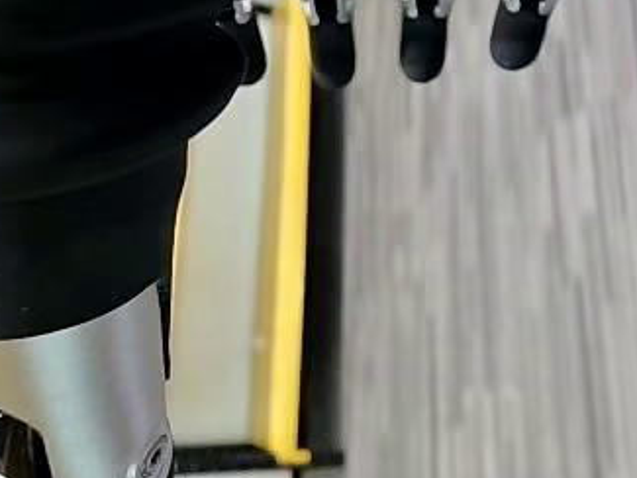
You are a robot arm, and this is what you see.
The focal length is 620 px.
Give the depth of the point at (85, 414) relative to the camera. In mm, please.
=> About 86 mm from the camera.
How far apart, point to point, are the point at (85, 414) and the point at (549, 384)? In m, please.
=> Around 0.877 m, point to point.
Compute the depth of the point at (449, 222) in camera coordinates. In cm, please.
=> Maybe 113.7 cm.
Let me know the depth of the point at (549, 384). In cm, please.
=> 86.6 cm from the camera.
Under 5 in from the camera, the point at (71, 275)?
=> yep
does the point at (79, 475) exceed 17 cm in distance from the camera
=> nope
